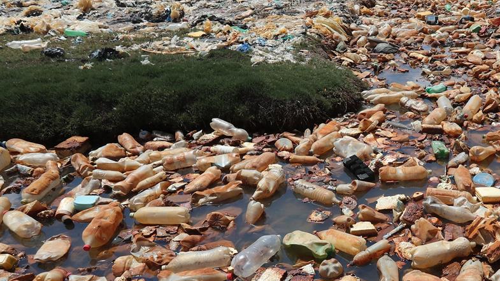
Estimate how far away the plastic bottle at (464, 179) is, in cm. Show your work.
Endpoints: (461, 165), (471, 193)
Actual span ≈ 31.0 cm
Span in pixels = √((471 − 461)² + (193 − 165)²) = 30 px
Focal length ≈ 440 px
Distance from the camera = focal length × actual span ÷ span in pixels = 440 × 31.0 ÷ 30 = 454.7 cm
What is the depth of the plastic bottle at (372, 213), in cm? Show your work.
Endpoints: (357, 212), (388, 217)
Actual span ≈ 29.2 cm
Span in pixels = √((388 − 357)² + (217 − 212)²) = 31 px
Distance from the camera = focal length × actual span ÷ span in pixels = 440 × 29.2 ÷ 31 = 414.5 cm
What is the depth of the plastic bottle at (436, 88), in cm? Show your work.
Endpoints: (426, 92), (446, 86)
Actual span ≈ 33.8 cm
Span in pixels = √((446 − 426)² + (92 − 86)²) = 21 px
Distance from the camera = focal length × actual span ÷ span in pixels = 440 × 33.8 ÷ 21 = 708.2 cm
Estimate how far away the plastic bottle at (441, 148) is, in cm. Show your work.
Endpoints: (432, 150), (449, 150)
Actual span ≈ 19.9 cm
Span in pixels = 449 − 432 = 17 px
Distance from the camera = focal length × actual span ÷ span in pixels = 440 × 19.9 ÷ 17 = 515.1 cm
